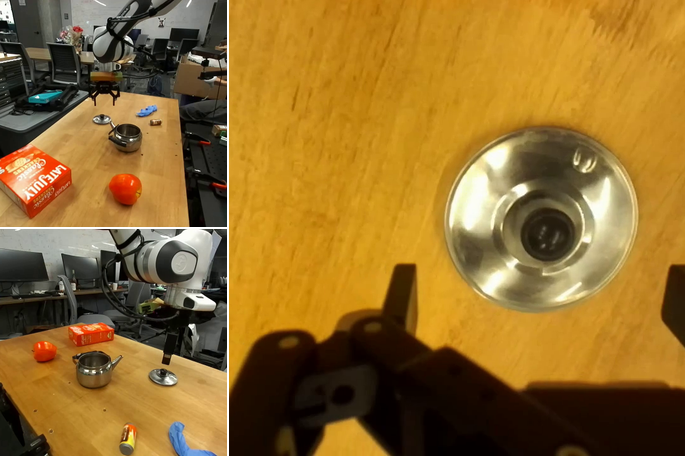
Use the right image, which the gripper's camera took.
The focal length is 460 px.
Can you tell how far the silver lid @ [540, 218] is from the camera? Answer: Depth: 20.9 centimetres.
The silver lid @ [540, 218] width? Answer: Approximately 9.4 centimetres.
